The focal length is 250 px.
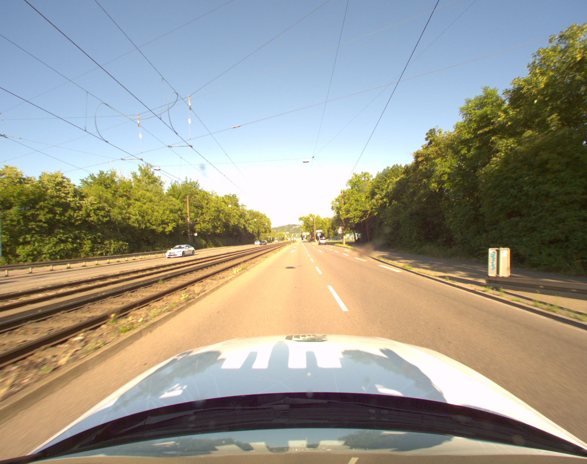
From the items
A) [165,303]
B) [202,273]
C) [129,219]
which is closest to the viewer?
[165,303]

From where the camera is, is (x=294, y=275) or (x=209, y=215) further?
(x=209, y=215)

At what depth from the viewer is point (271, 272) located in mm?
11305

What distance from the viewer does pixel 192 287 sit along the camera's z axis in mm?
7984

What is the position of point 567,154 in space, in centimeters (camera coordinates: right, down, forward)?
(989, -277, 880)

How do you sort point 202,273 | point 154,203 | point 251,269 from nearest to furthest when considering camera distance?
point 202,273 < point 251,269 < point 154,203

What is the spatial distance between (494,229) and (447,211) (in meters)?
8.32

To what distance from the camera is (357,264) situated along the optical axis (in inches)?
558

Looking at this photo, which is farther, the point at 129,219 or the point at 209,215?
the point at 209,215

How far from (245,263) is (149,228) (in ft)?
97.4

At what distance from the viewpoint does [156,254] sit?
32909 millimetres

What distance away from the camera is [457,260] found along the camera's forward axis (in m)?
13.0

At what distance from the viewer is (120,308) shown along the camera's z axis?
16.3ft

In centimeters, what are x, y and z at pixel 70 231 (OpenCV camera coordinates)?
(-2101, 1, 2478)

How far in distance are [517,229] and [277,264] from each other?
462 inches

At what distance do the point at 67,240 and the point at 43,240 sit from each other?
2.43 meters

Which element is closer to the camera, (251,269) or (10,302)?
(10,302)

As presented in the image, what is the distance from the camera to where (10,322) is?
465 cm

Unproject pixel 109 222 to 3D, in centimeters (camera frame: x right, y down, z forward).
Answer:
(-2122, -105, 3015)

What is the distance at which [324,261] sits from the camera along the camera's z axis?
16.3 meters

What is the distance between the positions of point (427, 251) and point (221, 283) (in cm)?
1595

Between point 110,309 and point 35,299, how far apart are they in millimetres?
2667

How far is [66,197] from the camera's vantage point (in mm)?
26190
